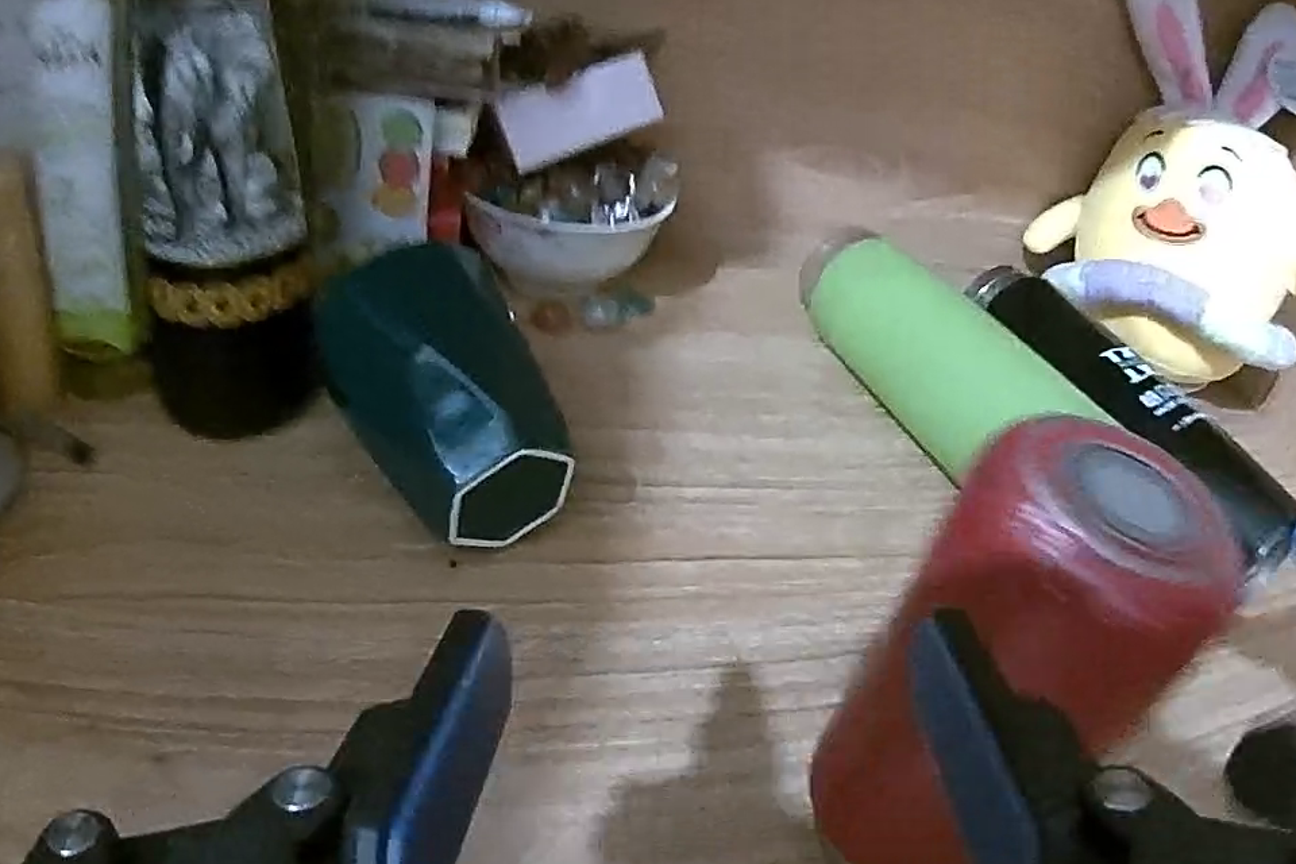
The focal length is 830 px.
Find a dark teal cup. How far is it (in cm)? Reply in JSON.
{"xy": [434, 375], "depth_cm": 24.2}
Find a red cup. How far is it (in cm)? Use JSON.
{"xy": [1094, 564], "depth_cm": 12.3}
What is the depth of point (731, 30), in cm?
42.0
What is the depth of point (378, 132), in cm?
29.4
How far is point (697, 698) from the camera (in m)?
0.237
